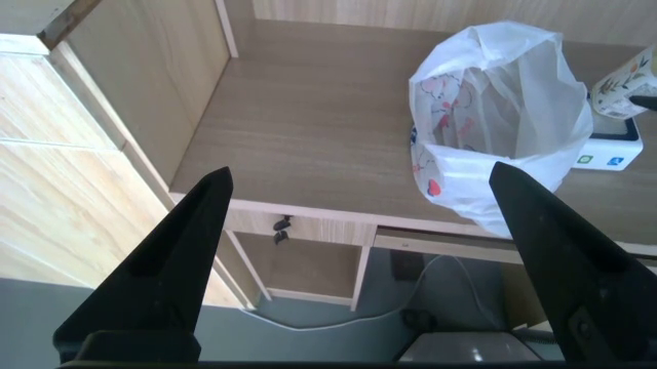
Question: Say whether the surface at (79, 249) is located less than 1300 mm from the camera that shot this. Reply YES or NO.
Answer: YES

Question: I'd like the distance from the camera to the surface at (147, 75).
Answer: 433 mm

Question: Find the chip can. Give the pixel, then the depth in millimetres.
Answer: not in view

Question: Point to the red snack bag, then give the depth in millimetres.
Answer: can't see any red snack bag

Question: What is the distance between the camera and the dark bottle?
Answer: not found

